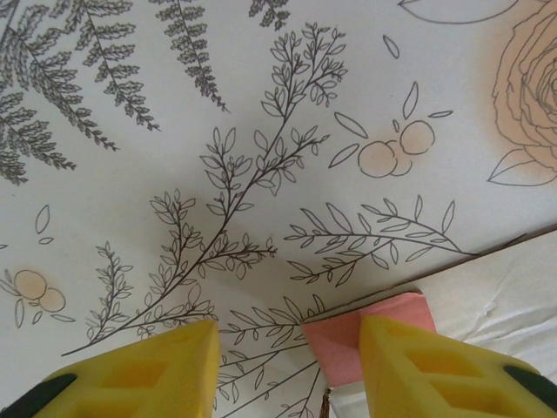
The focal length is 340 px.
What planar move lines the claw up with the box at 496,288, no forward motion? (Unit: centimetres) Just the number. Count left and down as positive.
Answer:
(-5.7, -1.3)
